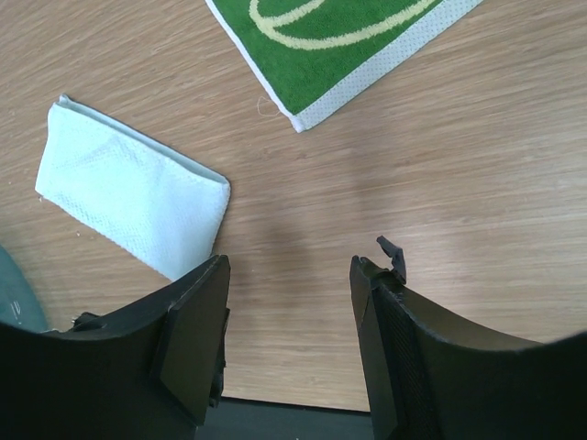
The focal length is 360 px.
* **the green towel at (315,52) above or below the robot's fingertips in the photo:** above
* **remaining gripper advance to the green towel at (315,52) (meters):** 0.200
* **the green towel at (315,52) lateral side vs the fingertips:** right
